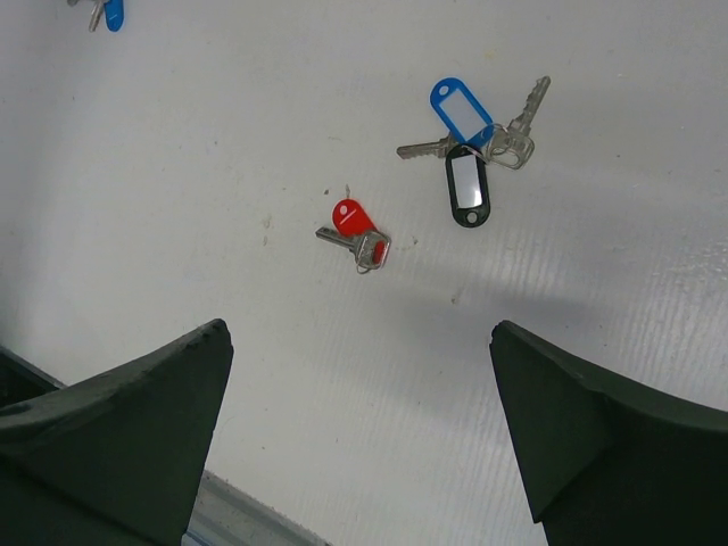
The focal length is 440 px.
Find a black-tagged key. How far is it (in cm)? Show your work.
Position in the image: (469, 196)
Edge pixels: (463, 146), (473, 226)
Apparent size = √((473 - 463)² + (226 - 146)²) = 81 px
Actual size ≈ 4.6 cm
Distance = focal length × actual size / apparent size = 440 × 4.6 / 81 = 25.0 cm
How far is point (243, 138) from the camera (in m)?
0.33
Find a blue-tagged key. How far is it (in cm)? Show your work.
Position in the image: (458, 108)
Edge pixels: (446, 125), (477, 100)
Apparent size = √((477 - 446)² + (125 - 100)²) = 40 px
Actual size ≈ 2.2 cm
Distance = focal length × actual size / apparent size = 440 × 2.2 / 40 = 24.2 cm
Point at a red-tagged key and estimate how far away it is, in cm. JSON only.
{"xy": [353, 222], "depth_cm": 28.8}
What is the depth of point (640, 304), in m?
0.22
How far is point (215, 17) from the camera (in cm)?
34.3
